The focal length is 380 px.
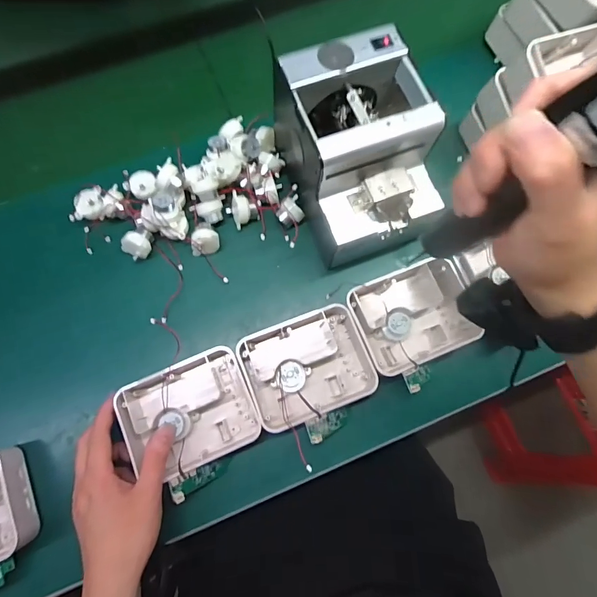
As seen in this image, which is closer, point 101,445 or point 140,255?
point 101,445

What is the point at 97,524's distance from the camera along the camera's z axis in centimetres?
32.1

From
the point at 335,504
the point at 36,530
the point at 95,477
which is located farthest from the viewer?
the point at 335,504

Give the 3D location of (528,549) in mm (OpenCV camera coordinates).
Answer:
(545, 595, 945)

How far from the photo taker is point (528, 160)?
179 mm

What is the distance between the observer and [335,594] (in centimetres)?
44.7

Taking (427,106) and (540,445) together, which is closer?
(427,106)

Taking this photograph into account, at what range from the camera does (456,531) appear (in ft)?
1.492

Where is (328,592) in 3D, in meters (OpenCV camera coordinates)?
(0.034, 0.336, 0.447)

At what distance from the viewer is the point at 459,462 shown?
108.8 centimetres

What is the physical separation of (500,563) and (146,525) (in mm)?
1020

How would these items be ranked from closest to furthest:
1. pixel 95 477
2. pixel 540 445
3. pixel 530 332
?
pixel 530 332
pixel 95 477
pixel 540 445

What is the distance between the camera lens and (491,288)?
0.291 meters

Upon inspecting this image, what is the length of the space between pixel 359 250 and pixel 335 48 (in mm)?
197

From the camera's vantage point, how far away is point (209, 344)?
433mm

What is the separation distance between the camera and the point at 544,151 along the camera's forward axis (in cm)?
17.4

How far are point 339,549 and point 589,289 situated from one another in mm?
408

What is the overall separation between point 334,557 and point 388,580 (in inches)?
2.56

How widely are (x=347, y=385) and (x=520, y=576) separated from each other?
0.895m

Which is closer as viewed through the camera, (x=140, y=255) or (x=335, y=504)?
(x=140, y=255)

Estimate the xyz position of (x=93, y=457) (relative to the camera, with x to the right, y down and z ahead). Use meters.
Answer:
(-0.187, 0.144, 0.345)

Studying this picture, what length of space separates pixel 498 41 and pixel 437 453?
3.282 ft

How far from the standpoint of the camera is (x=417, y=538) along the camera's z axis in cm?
46.5
